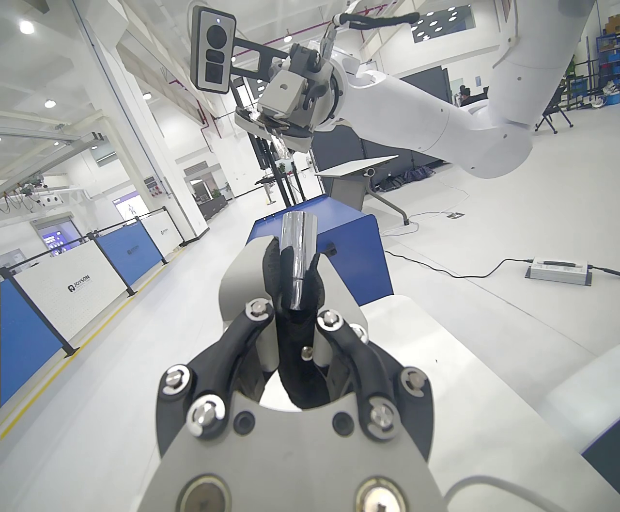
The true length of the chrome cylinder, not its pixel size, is 5cm.
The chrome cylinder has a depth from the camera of 12cm.
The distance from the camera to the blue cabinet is 64cm.
